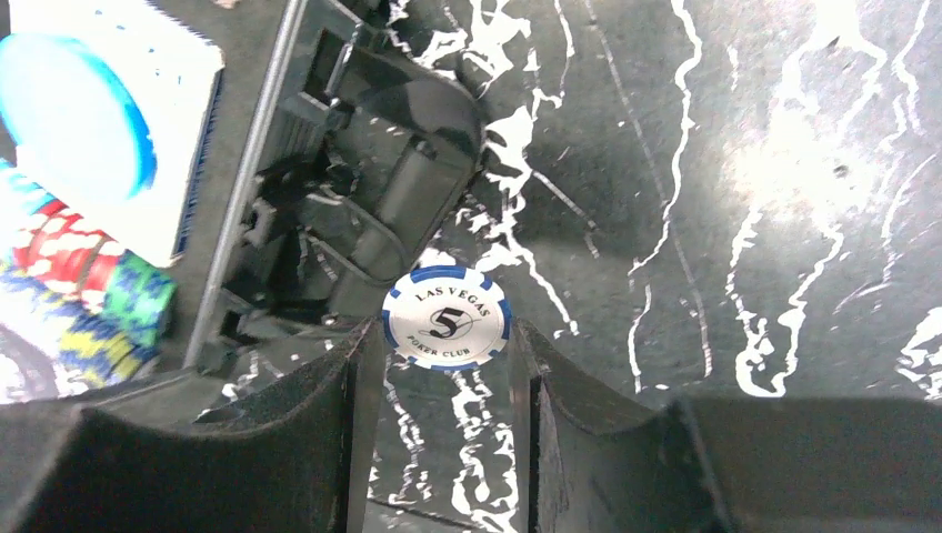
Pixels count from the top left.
### I'm curious how wide the loose blue-and-white poker chip is. Give it in cm. Return JSON.
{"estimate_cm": 3.8}

### Of the table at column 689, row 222 and the loose blue-and-white poker chip, which is a longer way from the camera? Return JSON.
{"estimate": "table"}

